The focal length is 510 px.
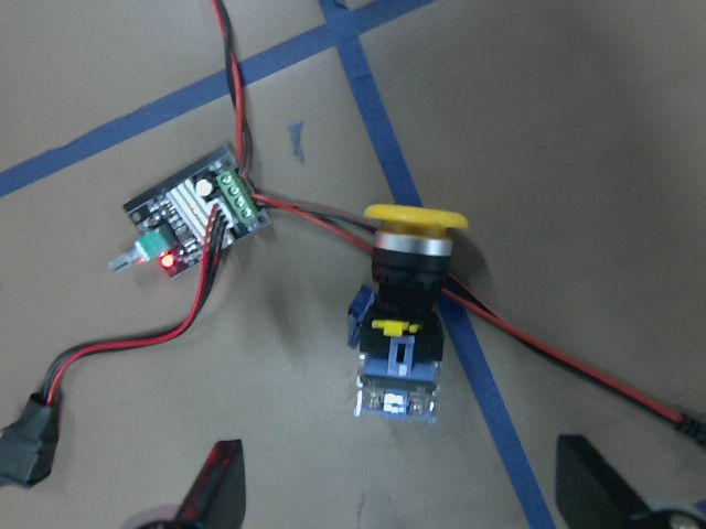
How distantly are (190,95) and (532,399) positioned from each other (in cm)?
19.2

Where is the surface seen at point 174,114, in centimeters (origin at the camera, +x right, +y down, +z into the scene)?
(-7.7, -6.5, 21.6)

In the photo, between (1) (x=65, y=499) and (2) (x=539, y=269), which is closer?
(2) (x=539, y=269)

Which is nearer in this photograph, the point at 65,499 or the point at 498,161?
the point at 498,161

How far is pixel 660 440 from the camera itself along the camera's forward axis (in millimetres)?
212

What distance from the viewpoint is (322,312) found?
21.8 cm

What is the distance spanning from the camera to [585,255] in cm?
20.9

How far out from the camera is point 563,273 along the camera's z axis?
0.210 meters

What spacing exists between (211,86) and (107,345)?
120 millimetres

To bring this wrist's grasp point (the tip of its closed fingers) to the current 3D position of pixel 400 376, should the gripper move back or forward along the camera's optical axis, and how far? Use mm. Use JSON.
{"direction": "forward", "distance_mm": 22}

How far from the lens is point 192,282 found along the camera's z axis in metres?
0.221

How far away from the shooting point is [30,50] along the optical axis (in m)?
0.219

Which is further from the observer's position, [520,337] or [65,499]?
[65,499]

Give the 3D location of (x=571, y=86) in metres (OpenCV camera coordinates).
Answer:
(0.087, -0.072, 0.205)

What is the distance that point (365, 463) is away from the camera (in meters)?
0.221

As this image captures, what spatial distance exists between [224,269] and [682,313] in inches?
7.50

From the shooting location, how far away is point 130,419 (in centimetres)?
22.7

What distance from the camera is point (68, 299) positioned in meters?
0.225

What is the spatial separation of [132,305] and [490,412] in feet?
0.527

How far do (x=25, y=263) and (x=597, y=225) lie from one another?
245 millimetres

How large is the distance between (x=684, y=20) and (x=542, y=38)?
0.182 ft

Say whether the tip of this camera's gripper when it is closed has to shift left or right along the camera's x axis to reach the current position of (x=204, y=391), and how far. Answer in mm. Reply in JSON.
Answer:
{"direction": "left", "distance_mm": 79}

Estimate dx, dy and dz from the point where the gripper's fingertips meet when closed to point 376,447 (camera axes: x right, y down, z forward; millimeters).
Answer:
(-4, 21, 60)

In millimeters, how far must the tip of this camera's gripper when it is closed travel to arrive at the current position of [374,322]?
43

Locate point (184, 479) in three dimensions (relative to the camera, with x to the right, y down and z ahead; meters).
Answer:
(-0.076, 0.095, 0.227)
